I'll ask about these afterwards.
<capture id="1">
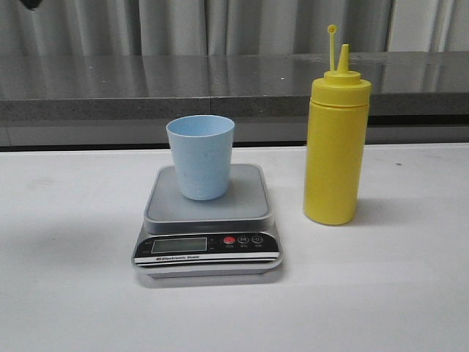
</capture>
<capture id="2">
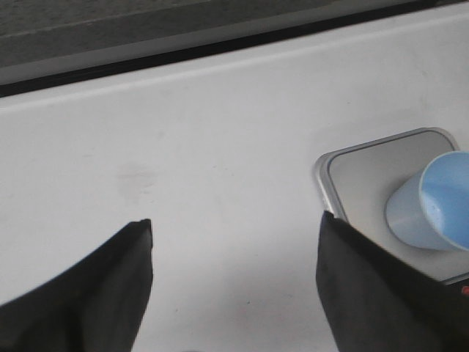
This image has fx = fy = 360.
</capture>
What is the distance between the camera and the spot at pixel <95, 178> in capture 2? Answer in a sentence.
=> The camera is 14.8 inches from the spot at pixel <95, 178> in capture 2.
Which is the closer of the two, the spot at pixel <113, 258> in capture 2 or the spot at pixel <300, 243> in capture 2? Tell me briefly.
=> Looks like the spot at pixel <113, 258> in capture 2.
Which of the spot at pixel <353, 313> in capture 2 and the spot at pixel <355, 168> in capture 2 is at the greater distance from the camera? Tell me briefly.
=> I'd go with the spot at pixel <355, 168> in capture 2.
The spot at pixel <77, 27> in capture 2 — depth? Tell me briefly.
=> Somewhere near 12.8 inches.
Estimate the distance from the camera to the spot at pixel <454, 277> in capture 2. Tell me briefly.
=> About 12.7 inches.
